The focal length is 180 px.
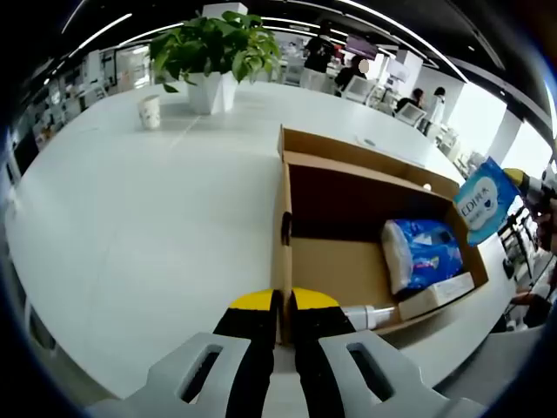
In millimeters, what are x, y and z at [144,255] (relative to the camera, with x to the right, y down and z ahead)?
(-170, 59, 170)

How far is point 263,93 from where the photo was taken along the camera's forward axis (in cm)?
65.8

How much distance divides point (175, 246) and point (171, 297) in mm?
63

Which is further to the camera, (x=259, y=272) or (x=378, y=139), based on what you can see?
(x=378, y=139)

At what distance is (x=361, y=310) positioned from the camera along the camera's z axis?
0.487ft

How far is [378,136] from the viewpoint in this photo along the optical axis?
557 mm

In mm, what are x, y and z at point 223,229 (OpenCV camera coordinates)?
(-76, 28, 219)

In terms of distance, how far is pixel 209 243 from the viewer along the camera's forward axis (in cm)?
20.2

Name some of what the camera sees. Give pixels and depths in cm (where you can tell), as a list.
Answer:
- open box (335, 252): 20.7 cm
- white card (437, 294)
- paper cup (150, 111): 32.6 cm
- blue packet (486, 200)
- potted plant (213, 52)
- white table (148, 218): 20.4 cm

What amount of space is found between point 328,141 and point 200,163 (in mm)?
232

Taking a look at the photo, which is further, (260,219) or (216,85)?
(216,85)

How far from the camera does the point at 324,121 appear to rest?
1.735 ft

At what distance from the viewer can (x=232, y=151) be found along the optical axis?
1.084ft

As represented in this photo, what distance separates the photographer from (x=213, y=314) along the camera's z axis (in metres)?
0.15

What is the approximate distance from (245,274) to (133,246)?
15.4cm

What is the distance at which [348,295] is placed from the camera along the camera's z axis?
17.5 centimetres

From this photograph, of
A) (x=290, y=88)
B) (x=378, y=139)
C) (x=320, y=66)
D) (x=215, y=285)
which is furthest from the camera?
(x=320, y=66)

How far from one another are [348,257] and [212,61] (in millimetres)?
477
